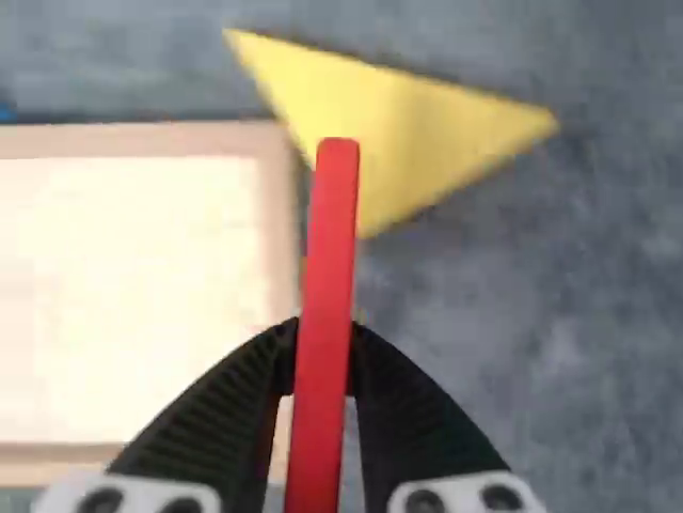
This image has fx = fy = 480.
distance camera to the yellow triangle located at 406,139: 14.2 centimetres
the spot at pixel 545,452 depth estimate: 17.1 centimetres
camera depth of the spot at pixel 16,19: 15.1 centimetres
